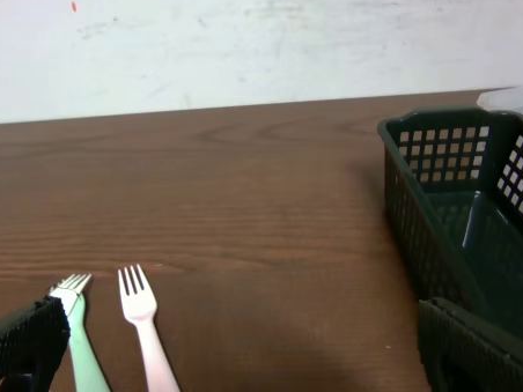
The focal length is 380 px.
**Suppose someone nudged the white fork at (137, 297) closer to the gripper. In the camera's view, would it shift left or right?**
Right

**After a horizontal flip of this photo, the gripper would be on which side of the white fork at (137, 297): right or left?**
Left

